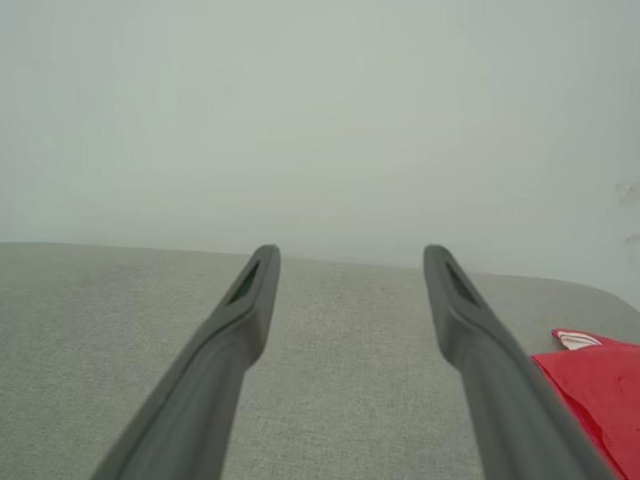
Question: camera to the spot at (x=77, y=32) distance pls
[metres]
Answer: Approximately 0.675 metres

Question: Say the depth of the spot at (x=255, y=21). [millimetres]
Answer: Approximately 611 millimetres

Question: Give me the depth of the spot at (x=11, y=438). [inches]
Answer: Approximately 10.8 inches

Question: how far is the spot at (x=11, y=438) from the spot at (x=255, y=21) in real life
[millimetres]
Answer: Approximately 623 millimetres

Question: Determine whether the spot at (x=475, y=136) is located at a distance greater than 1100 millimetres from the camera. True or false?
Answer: False

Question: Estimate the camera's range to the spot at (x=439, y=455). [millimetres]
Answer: Approximately 254 millimetres

